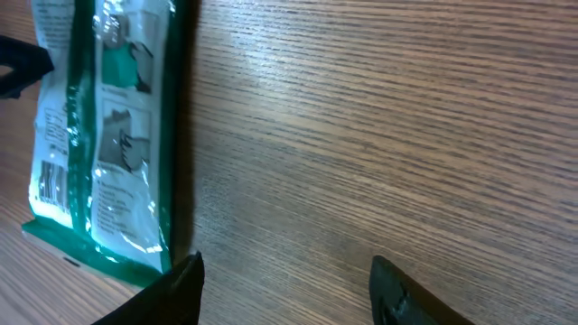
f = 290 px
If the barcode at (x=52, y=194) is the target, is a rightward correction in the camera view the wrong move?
Yes.

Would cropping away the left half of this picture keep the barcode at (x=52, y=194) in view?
No.

